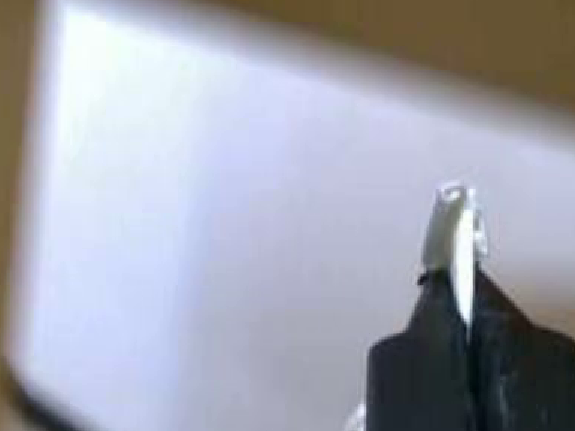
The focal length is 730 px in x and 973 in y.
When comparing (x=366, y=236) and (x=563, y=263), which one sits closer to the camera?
(x=563, y=263)

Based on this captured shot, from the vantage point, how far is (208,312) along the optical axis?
108.0cm

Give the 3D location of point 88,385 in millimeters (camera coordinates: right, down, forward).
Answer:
(-320, 213, 1227)

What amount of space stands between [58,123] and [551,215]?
0.840 meters

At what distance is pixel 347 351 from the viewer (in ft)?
3.075

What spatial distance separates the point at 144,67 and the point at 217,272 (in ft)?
0.885

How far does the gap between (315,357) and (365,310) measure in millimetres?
91

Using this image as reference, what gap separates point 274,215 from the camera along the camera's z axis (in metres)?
1.014

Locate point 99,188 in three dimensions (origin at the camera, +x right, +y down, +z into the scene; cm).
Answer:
(-29.4, -2.8, 122.0)

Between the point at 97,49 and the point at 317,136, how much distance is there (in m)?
0.437

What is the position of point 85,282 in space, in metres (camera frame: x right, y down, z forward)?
(-0.322, 0.086, 1.234)

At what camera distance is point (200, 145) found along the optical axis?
1.093 m

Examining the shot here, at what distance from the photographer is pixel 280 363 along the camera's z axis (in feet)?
3.287

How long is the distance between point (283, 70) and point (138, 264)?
347mm

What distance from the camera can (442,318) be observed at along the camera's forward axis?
0.123 m

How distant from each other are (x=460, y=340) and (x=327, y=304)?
2.765 ft

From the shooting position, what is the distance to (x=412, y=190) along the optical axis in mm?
887

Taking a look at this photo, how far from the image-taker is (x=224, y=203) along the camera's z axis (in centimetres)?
106.5

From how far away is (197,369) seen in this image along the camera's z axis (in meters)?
1.090
